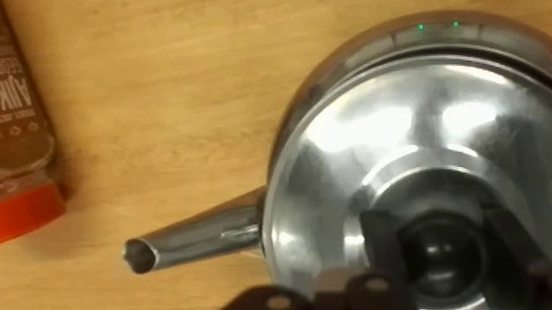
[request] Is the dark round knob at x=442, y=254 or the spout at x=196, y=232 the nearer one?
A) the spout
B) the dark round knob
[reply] B
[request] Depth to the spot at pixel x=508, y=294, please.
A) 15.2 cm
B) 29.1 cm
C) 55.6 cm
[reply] A
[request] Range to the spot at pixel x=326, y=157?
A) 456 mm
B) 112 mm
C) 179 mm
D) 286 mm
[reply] C
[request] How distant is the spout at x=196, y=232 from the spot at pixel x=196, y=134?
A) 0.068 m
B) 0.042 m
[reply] A
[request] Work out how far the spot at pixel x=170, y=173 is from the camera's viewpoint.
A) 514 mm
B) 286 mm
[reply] B
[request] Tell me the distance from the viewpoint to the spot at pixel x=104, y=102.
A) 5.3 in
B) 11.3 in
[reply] B
